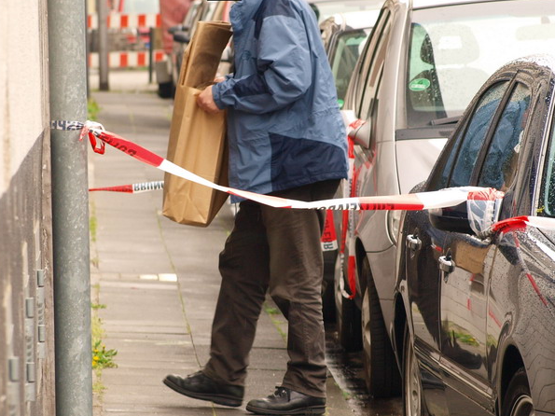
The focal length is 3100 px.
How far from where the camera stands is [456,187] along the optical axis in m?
11.5

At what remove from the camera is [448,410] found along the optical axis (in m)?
10.5

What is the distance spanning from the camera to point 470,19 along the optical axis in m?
15.6

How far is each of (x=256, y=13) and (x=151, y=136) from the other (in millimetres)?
28104

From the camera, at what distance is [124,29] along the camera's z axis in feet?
249

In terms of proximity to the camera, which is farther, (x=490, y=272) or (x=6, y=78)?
(x=490, y=272)

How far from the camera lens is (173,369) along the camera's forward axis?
15016mm

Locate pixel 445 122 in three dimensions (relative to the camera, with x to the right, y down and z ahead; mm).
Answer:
(792, -403, 14647)

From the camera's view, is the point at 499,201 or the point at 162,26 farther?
the point at 162,26

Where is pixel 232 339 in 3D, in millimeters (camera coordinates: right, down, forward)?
(-193, 569, 13382)

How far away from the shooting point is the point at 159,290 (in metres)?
19.9

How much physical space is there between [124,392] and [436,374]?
133 inches

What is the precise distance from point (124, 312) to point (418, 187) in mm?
5187

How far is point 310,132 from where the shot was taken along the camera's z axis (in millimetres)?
12899

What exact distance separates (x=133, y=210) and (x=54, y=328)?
1845 cm

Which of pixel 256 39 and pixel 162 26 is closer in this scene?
pixel 256 39

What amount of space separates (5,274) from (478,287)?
16.0ft

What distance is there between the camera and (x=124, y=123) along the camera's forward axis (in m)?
45.4

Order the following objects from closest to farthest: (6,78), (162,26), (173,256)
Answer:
(6,78) < (173,256) < (162,26)

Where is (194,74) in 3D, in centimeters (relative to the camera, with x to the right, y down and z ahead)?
(-35, -56, 1301)

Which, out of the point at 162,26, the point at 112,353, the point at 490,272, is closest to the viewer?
the point at 490,272

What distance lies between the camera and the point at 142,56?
214 feet

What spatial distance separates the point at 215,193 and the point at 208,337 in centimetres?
396
